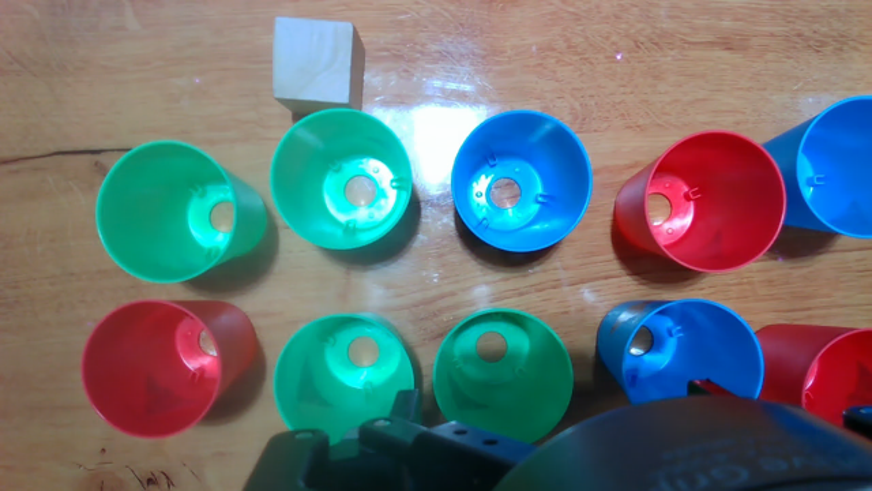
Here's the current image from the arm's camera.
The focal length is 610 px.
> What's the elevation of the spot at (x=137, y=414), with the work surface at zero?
approximately 7.8 cm
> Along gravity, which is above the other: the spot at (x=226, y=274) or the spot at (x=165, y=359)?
the spot at (x=165, y=359)
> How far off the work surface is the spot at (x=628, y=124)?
approximately 0.0 cm
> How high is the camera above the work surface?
approximately 42.7 cm
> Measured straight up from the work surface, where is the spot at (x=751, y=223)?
approximately 6.8 cm
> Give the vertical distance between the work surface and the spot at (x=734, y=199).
approximately 4.8 cm
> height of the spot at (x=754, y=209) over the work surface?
approximately 6.9 cm
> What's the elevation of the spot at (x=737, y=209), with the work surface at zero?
approximately 5.0 cm
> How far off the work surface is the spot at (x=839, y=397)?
approximately 2.7 cm
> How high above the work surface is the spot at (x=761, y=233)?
approximately 8.0 cm
